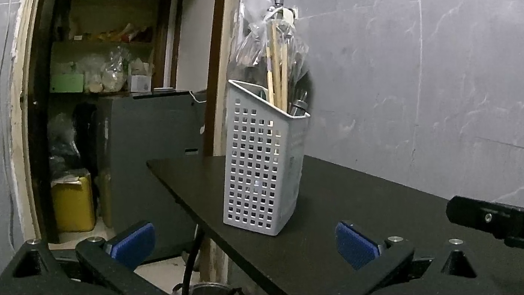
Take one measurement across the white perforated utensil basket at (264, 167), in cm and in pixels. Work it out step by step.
Physical span ≈ 15.4 cm
Edge pixels: (248, 230), (268, 101)
Span in pixels = √((268 − 248)² + (230 − 101)²) = 131 px
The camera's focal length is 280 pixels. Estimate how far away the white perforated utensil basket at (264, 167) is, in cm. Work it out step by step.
Depth = focal length × physical span ÷ span in pixels = 280 × 15.4 ÷ 131 = 32.9 cm
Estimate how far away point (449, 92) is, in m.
0.473
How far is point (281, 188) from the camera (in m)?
0.307
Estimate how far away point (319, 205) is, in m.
0.440
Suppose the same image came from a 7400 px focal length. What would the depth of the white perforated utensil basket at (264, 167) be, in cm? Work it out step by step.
Depth = focal length × physical span ÷ span in pixels = 7400 × 15.4 ÷ 131 = 869.9 cm
